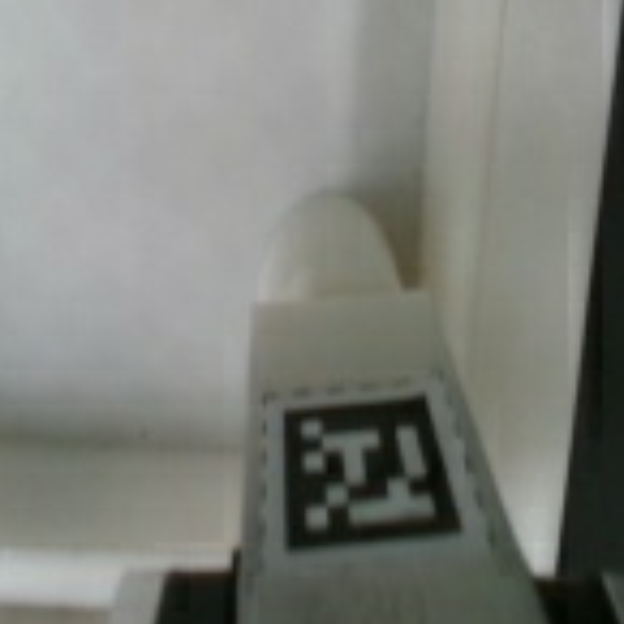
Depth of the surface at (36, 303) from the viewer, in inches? 5.8 inches.
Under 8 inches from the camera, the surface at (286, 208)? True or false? True.
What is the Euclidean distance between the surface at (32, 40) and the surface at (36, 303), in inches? 1.2 inches.
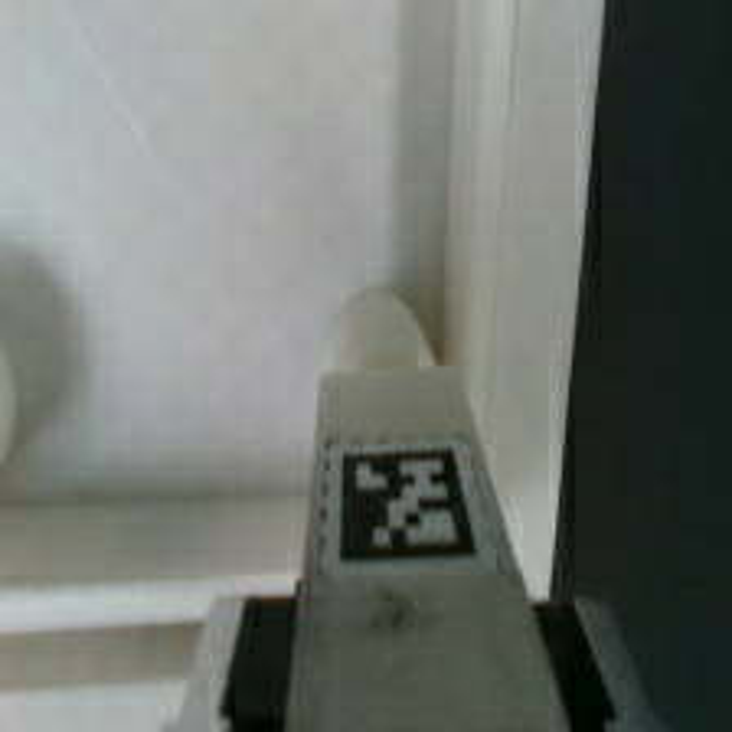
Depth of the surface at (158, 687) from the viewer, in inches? 5.2 inches.
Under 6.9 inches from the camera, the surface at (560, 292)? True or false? True.
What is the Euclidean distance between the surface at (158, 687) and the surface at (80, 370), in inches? 2.1 inches.
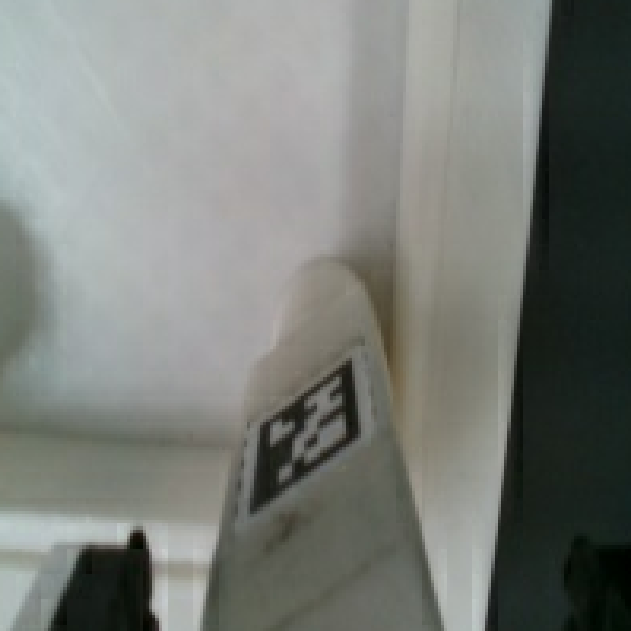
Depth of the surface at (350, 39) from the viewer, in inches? 5.4 inches.
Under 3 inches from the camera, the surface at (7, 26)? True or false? False.
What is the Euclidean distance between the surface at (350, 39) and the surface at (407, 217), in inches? 1.3 inches.
